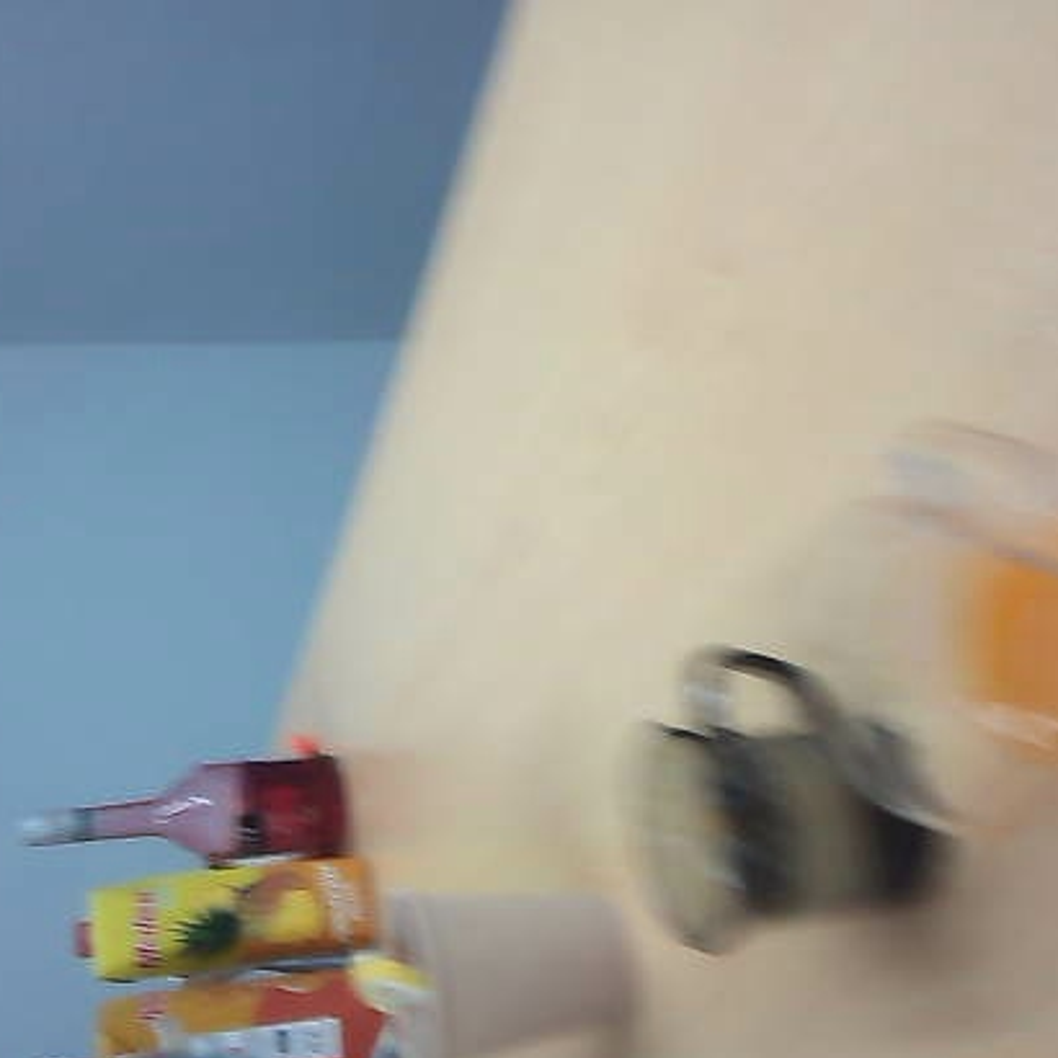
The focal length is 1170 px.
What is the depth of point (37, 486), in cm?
207.4
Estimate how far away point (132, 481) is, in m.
2.137
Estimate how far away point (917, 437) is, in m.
0.300
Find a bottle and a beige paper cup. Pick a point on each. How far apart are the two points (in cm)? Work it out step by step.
Bottle: at (233, 811), depth ≈ 104.4 cm
Beige paper cup: at (525, 968), depth ≈ 47.7 cm
Offset across the image ≈ 19.6 cm
Depth offset = 104.4 - 47.7 = 56.7 cm
Total distance = √(offset across the image² + depth offset²) = √(19.6² + 56.7²) = 60.0 cm
